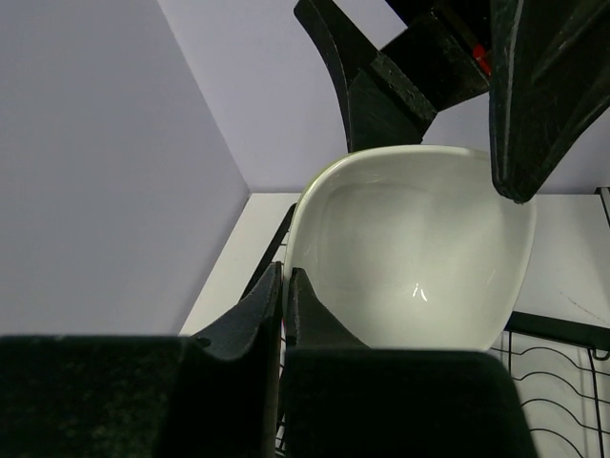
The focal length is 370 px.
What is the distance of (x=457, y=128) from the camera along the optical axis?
0.641 metres

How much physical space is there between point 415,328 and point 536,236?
0.560m

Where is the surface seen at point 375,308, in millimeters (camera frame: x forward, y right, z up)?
(181, 35, -37)

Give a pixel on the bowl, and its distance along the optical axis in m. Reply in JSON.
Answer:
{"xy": [410, 248], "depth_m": 0.175}

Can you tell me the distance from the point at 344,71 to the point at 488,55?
0.226 ft

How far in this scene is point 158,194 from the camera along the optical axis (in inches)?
25.06

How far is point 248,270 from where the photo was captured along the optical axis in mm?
740

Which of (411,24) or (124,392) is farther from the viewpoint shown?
(411,24)

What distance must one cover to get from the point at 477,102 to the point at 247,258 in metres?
0.504

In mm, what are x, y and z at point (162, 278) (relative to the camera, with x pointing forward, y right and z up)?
(652, -247, -82)

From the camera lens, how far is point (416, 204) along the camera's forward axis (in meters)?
0.163

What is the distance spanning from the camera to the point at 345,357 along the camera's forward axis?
32mm

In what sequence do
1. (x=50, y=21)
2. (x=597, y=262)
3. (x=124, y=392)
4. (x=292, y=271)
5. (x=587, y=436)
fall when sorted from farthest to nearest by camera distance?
1. (x=597, y=262)
2. (x=50, y=21)
3. (x=587, y=436)
4. (x=292, y=271)
5. (x=124, y=392)

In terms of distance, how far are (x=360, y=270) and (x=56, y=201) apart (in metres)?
0.459

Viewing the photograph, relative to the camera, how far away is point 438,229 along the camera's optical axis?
16.9 cm

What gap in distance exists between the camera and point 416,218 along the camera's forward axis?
167mm

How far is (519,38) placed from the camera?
10.5cm

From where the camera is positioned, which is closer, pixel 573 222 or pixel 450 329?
pixel 450 329
